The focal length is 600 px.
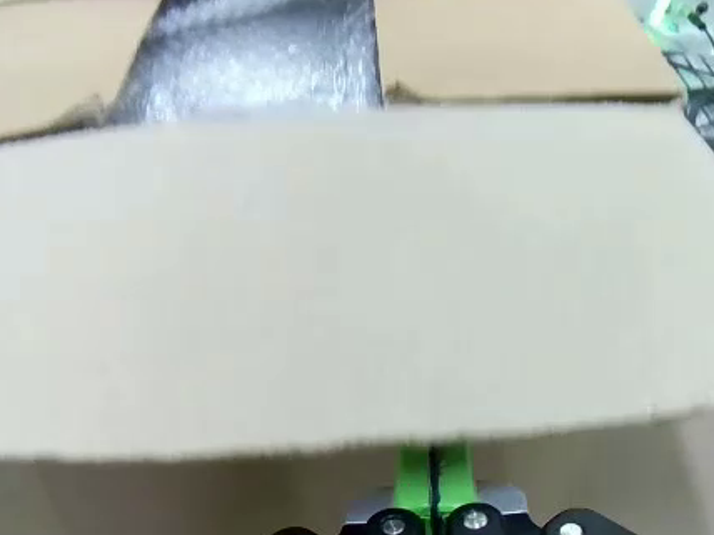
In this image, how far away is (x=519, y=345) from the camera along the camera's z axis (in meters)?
0.135

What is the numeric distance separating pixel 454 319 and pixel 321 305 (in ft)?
0.106

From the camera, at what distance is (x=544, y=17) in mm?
241

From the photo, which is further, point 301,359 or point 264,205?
point 264,205

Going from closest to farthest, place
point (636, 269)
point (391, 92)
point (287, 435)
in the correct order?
1. point (287, 435)
2. point (636, 269)
3. point (391, 92)

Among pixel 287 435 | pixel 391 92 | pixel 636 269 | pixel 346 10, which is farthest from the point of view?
pixel 346 10

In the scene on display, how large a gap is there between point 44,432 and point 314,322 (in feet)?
0.225

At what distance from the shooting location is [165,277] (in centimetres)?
15.2

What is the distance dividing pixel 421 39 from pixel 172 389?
0.554ft

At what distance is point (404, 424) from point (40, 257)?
113mm

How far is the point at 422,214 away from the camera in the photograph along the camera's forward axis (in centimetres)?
16.6

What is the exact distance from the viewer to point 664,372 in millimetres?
127

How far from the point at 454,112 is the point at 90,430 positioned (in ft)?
0.493

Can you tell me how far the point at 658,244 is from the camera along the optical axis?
0.155 metres

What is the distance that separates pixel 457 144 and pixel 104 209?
4.34 inches

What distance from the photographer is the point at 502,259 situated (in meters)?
0.154

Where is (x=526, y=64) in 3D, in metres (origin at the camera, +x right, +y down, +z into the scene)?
(0.064, -0.079, 0.218)

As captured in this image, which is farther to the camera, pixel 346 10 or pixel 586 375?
pixel 346 10

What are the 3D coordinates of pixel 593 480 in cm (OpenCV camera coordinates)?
(9.6, 8.7, 22.3)

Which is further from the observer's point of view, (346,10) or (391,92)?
(346,10)

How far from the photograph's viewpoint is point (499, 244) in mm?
158

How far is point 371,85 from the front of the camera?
222mm

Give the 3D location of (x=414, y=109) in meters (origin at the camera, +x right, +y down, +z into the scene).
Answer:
(0.019, -0.055, 0.203)
